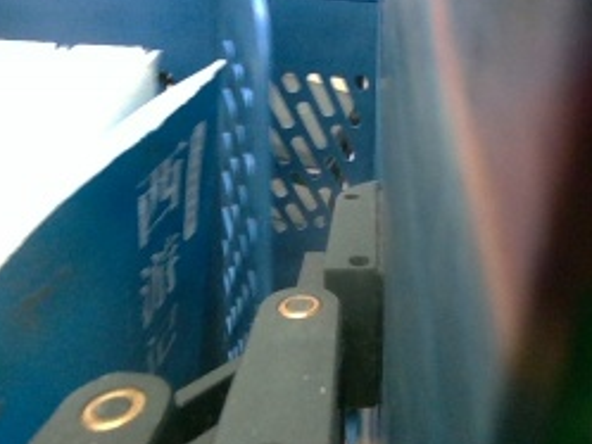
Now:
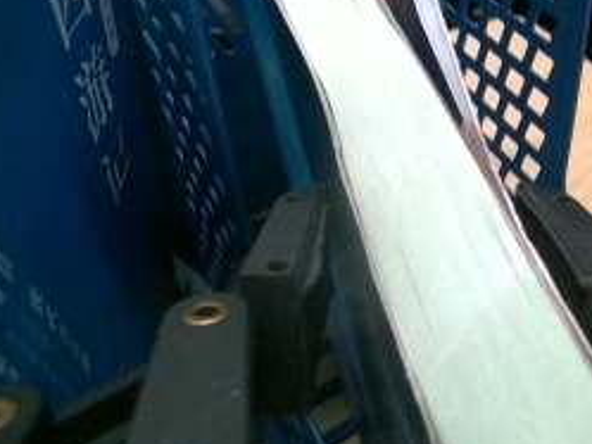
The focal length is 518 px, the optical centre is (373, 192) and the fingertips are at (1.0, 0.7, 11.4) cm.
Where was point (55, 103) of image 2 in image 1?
[114, 302]
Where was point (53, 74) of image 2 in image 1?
[120, 275]
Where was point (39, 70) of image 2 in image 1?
[106, 275]
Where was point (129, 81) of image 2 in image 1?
[197, 257]
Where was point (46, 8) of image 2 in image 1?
[132, 215]
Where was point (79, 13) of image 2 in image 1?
[164, 210]
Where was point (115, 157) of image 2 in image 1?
[162, 335]
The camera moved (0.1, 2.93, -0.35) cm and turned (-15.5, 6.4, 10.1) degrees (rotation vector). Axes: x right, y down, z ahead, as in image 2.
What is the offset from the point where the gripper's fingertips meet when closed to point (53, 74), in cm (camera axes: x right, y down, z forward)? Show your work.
Same point in image 1: (120, 275)
Lens distortion: small
With the camera's turn undone = (120, 275) rotated by (15.5, -6.4, -10.1) degrees = (57, 186)
Parallax in y = 186 - 74 = 112 px
Pixels from centre = 186 - 192 = -6 px
Depth = (focal length * move down - pixels from centre * move ahead) / parallax = (518 * 2.93 - (-6) * (-0.35)) / 112 = (1517.74 - 2.1) / 112 = 1515.64 / 112 = 13.5 cm
Right of the camera = (x - centre x) * depth / focal length = (53 - 373) * 13.5 / 518 = -8.3 cm
Down from the camera = (y - centre y) * depth / focal length = (74 - 192) * 13.5 / 518 = -3.1 cm
From the fingertips = (right, down, depth) - fingertips = (-8.3, -3.1, 13.5) - (1.0, 0.7, 11.4) = (-9.3, -3.8, 2.1) cm
If I closed now, would that point be between the fingertips? no
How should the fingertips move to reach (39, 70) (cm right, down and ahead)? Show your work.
Same point in image 1: (106, 275)
Lens distortion: small
With the camera's turn undone = (106, 275) rotated by (15.5, -6.4, -10.1) degrees = (42, 188)
Parallax in y = 188 - 70 = 118 px
Pixels from centre = 188 - 192 = -4 px
Depth = (focal length * move down - pixels from centre * move ahead) / parallax = (518 * 2.93 - (-4) * (-0.35)) / 118 = (1517.74 - 1.4) / 118 = 1516.34 / 118 = 12.9 cm
Right of the camera = (x - centre x) * depth / focal length = (39 - 373) * 12.9 / 518 = -8.3 cm
Down from the camera = (y - centre y) * depth / focal length = (70 - 192) * 12.9 / 518 = -3.0 cm
From the fingertips = (right, down, depth) - fingertips = (-8.3, -3.0, 12.9) - (1.0, 0.7, 11.4) = (-9.3, -3.7, 1.5) cm
If I closed now, would that point be between the fingertips? no
